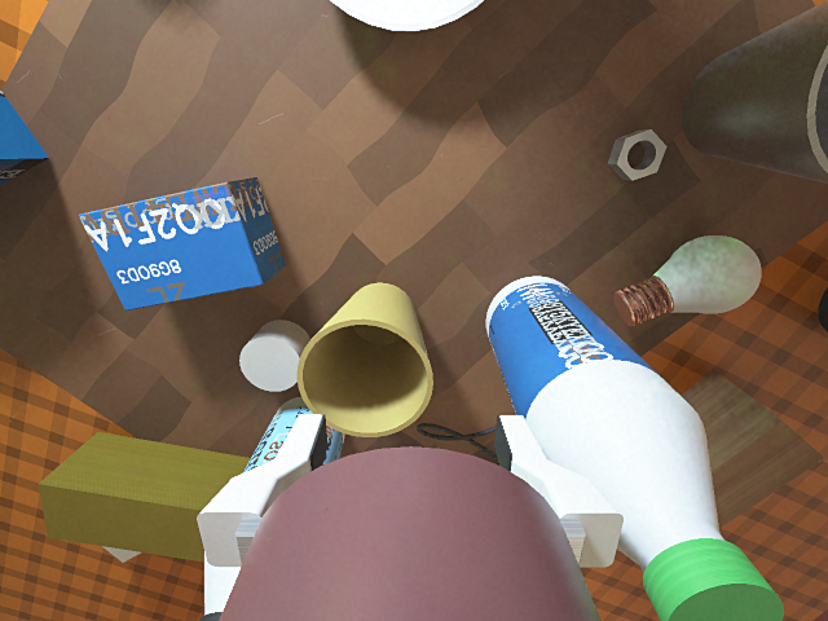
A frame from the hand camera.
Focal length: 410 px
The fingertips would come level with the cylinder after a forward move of 12.1 cm.
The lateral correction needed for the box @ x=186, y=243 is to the left.
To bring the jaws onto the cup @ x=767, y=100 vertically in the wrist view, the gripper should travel 12.3 cm up.
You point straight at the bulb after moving 17.1 cm right and 3.0 cm up.
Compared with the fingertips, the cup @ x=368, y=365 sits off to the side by 3.0 cm left.
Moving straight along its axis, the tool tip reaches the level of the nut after 13.6 cm.
